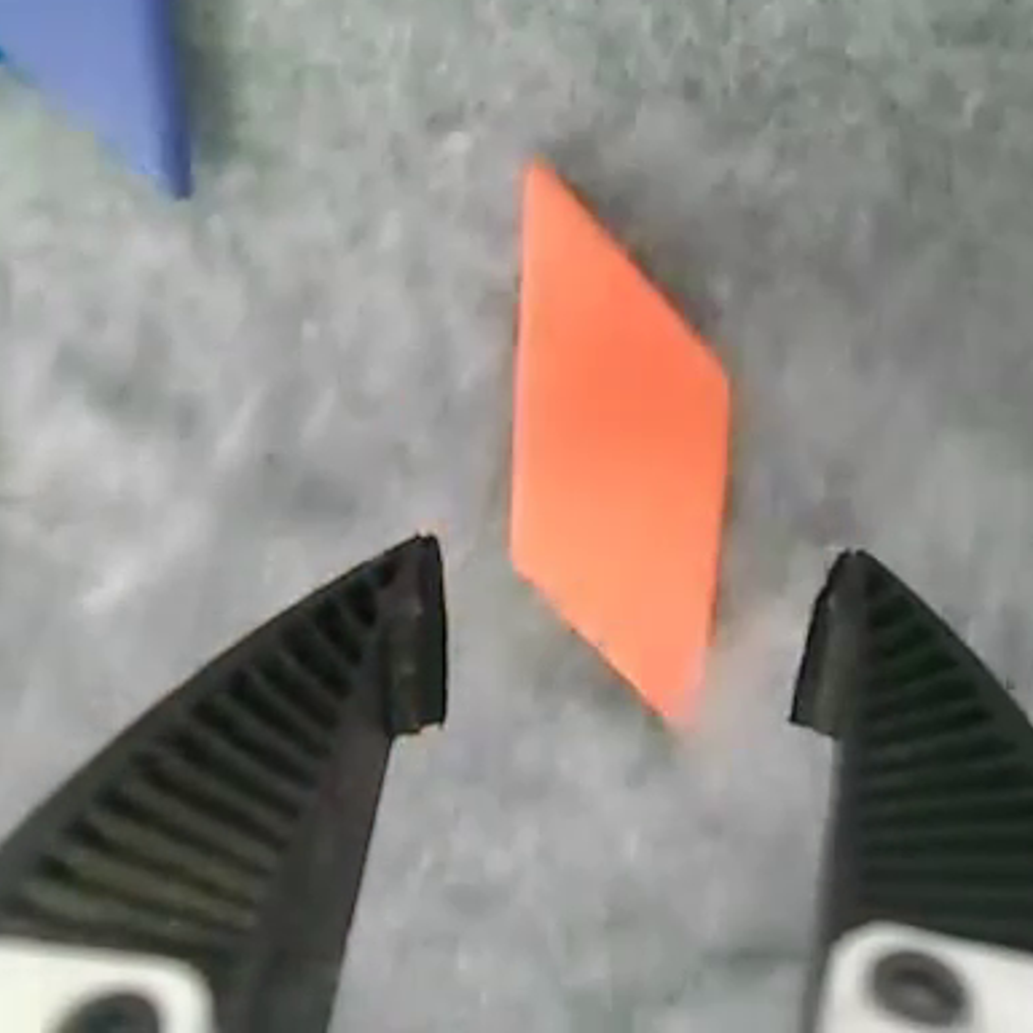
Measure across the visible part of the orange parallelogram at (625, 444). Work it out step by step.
Real size ≈ 2.7 cm
Endpoints: (510, 440), (730, 448)
Size in the image = sqrt((730 - 510)^2 + (448 - 440)^2) = 220 px
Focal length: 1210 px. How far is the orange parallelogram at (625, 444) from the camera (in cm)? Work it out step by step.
Depth = focal length * real size / size in the image = 1210 * 2.7 / 220 = 14.8 cm
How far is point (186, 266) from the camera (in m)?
0.15
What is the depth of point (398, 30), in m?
0.14
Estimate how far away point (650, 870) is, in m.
0.17
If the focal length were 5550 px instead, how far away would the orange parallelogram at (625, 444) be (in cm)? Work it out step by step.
Depth = focal length * real size / size in the image = 5550 * 2.7 / 220 = 68.1 cm
